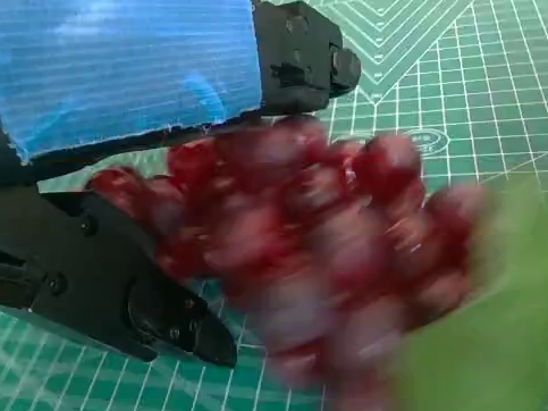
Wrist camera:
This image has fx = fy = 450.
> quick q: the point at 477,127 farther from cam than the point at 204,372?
yes
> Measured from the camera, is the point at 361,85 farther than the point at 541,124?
yes
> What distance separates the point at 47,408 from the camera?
5.4 inches
